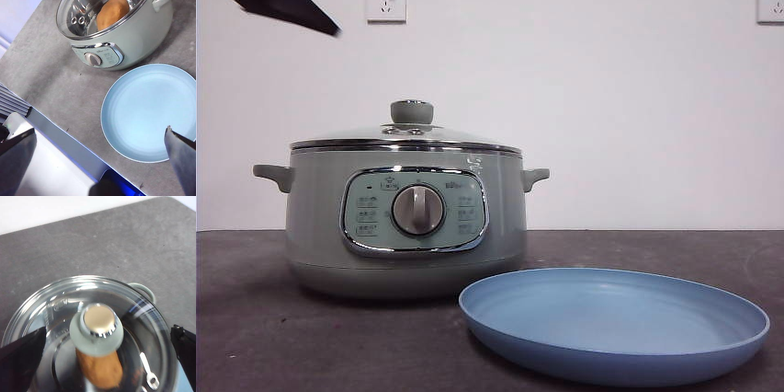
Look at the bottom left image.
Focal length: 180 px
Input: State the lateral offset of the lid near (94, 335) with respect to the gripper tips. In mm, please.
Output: Close to 18mm to the left.
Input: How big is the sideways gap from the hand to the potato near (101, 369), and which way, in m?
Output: Just about 0.013m to the left.
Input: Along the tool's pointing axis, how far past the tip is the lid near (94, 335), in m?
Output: Looks like 0.074m.
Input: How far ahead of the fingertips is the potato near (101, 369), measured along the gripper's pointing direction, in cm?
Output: The potato near (101, 369) is 10.5cm ahead.
